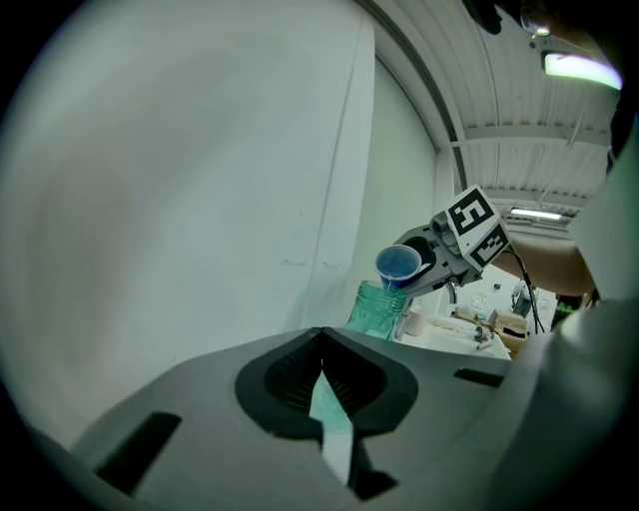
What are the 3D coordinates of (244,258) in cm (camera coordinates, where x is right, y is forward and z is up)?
(-9.9, 18.3, -0.6)

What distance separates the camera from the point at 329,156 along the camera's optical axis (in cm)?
24.0

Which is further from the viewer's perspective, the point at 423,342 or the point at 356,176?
the point at 423,342

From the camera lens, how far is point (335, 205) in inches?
10.33

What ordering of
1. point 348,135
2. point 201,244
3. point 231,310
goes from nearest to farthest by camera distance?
point 201,244, point 231,310, point 348,135

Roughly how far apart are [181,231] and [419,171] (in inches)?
58.18

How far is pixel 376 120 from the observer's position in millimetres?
567

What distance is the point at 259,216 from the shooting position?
0.615ft

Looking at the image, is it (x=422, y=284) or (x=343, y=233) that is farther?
(x=343, y=233)

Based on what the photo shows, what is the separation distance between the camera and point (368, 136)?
29.6 centimetres

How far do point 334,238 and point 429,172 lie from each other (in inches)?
67.23

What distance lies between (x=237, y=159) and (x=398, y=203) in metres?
0.844

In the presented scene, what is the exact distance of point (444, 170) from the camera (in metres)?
1.428

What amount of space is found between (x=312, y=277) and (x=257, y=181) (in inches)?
6.68

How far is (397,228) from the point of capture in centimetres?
79.3

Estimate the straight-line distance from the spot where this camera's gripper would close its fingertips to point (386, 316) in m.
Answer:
0.097

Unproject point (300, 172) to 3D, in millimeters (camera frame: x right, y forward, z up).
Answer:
(-31, 212, 126)

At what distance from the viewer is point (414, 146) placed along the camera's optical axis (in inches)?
36.52

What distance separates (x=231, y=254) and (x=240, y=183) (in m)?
0.090

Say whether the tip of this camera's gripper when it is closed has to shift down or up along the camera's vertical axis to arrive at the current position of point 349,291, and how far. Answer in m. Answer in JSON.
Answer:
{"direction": "down", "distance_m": 0.091}

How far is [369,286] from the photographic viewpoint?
18.4 cm

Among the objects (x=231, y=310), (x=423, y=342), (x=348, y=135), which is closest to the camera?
(x=231, y=310)

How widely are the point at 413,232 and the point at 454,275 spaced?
98 millimetres

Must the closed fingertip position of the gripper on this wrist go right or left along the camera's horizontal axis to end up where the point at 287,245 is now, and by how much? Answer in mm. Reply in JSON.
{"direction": "left", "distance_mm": 57}

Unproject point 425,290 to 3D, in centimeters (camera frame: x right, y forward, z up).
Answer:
(15.4, 19.1, -5.4)

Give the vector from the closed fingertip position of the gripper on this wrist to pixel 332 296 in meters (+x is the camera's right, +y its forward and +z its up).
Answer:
(0.017, 0.178, -0.030)

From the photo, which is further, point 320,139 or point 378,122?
point 378,122
